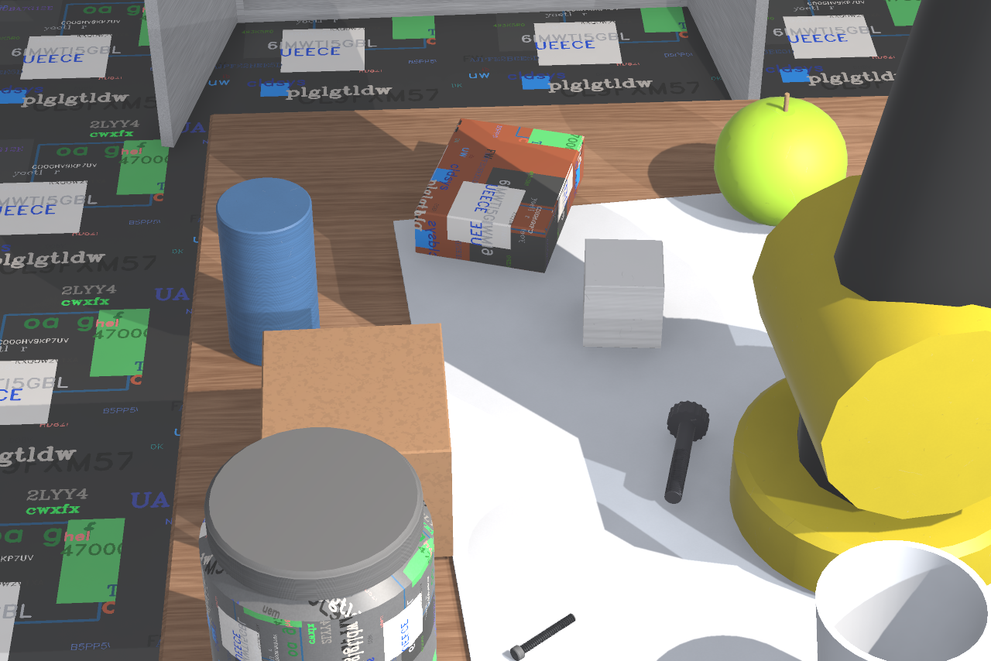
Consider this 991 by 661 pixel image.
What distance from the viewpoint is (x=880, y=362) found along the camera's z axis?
0.850 m

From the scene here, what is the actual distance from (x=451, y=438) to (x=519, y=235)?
0.442 feet

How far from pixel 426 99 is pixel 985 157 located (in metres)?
1.718

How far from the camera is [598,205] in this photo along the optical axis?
3.811 ft

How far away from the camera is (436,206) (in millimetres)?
1114

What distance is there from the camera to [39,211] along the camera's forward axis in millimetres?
2335

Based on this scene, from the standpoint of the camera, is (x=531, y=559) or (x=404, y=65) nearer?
(x=531, y=559)

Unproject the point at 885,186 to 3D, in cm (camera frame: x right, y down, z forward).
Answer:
(15.3, -5.7, 85.3)

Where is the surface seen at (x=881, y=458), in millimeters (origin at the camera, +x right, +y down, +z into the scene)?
(157, 52, 884)

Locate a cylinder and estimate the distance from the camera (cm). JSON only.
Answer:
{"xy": [266, 262], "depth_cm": 102.0}

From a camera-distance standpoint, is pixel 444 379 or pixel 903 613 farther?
pixel 444 379

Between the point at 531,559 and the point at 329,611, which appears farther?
the point at 531,559

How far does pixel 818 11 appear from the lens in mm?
2655

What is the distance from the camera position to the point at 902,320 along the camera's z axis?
859mm

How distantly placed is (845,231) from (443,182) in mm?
298

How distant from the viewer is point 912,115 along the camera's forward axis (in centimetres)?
83.2

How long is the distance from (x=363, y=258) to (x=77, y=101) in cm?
145.0

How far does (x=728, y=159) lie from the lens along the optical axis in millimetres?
1119
